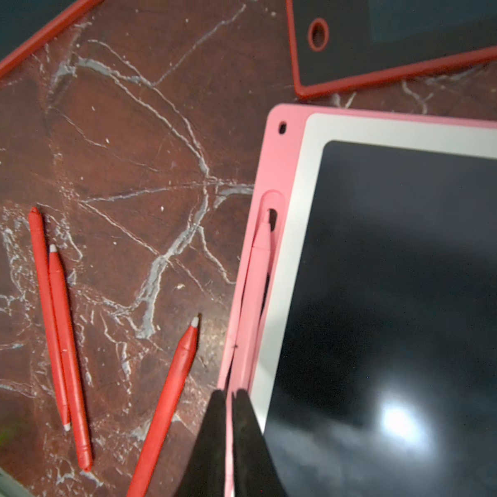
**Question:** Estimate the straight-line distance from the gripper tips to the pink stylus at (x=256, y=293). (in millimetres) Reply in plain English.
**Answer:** Close to 40 mm.

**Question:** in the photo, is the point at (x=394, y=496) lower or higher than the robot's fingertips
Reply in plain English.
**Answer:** The point at (x=394, y=496) is lower in the photo.

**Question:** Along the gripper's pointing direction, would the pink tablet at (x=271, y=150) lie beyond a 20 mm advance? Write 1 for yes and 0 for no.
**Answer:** 1

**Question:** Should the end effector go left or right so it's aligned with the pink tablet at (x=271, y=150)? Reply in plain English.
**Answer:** The pink tablet at (x=271, y=150)? right.

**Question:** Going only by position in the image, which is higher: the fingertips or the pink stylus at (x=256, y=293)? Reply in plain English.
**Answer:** In the image, the pink stylus at (x=256, y=293) appears higher than the fingertips.

